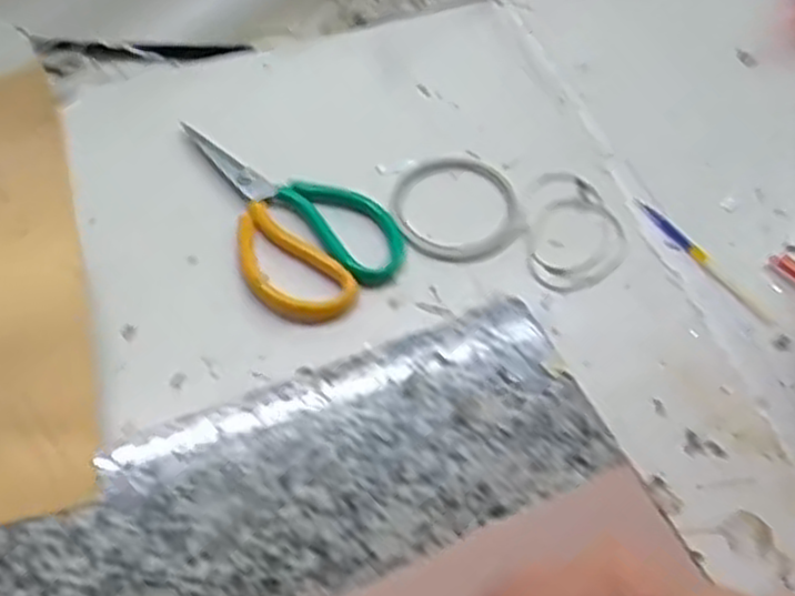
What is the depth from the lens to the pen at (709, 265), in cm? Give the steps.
Edges: (635, 202), (774, 323)
Real size across the view ≈ 12.2 cm
Size in pixels = √((774 − 635)² + (323 − 202)²) = 184 px
Focal length ≈ 870 px
Depth = focal length × real size ÷ size in pixels = 870 × 12.2 ÷ 184 = 57.7 cm
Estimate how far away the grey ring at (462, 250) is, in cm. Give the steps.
Edges: (390, 209), (521, 209)
Real size across the view ≈ 9.0 cm
Size in pixels = 521 − 390 = 131 px
Depth = focal length × real size ÷ size in pixels = 870 × 9.0 ÷ 131 = 59.8 cm
